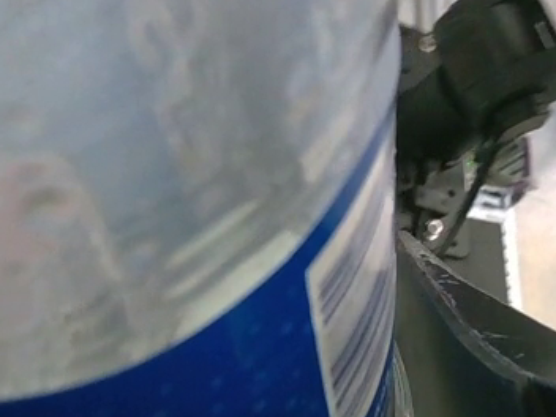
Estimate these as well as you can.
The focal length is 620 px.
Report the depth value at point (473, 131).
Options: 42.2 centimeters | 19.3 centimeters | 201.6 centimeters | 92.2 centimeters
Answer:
42.2 centimeters
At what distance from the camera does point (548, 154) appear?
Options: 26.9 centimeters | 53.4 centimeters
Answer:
53.4 centimeters
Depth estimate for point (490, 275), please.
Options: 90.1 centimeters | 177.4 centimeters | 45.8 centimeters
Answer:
45.8 centimeters
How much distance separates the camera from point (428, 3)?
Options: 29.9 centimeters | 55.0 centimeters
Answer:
55.0 centimeters
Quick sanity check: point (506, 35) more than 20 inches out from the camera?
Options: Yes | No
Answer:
No
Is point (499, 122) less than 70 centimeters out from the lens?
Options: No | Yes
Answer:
Yes
